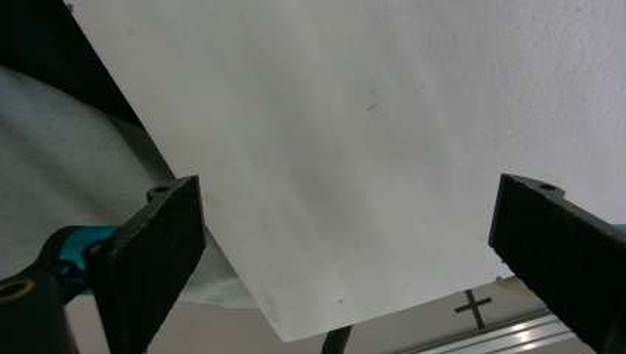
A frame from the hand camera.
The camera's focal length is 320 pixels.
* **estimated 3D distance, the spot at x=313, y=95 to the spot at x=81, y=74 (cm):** 24.7
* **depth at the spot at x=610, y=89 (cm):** 12.7
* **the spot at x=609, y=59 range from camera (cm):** 12.4
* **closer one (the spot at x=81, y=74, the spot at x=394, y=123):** spot at x=394, y=123
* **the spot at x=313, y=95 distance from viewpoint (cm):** 13.7
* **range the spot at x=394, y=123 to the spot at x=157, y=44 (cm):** 10.7
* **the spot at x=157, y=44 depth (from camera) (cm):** 13.6
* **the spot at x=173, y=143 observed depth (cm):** 14.9
